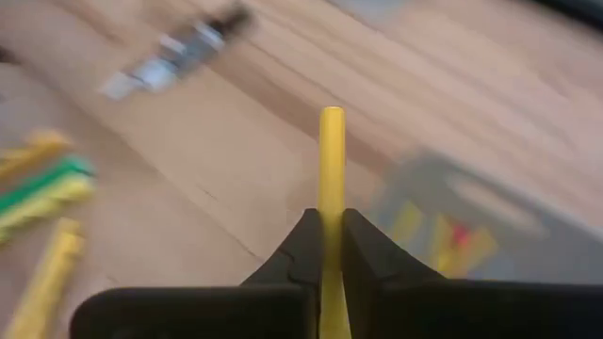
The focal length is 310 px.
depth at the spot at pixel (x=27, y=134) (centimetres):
29.9
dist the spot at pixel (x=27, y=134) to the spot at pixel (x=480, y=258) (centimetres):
43.1
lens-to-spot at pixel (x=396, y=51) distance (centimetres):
31.8
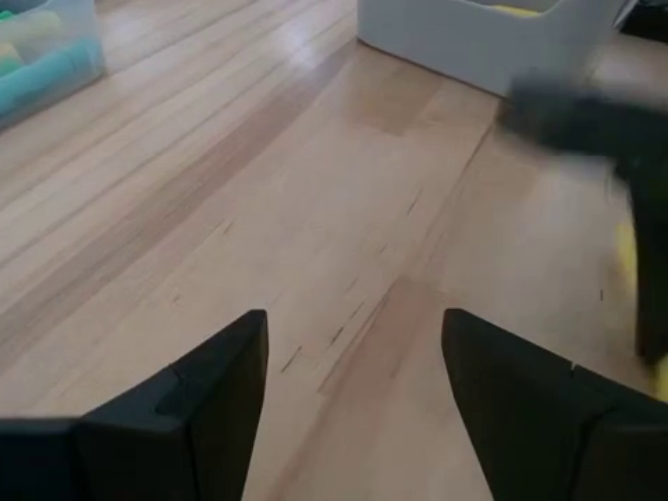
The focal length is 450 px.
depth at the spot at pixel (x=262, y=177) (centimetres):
26.1
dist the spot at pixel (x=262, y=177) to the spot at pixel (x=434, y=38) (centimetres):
17.7
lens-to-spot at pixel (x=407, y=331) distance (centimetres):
19.8
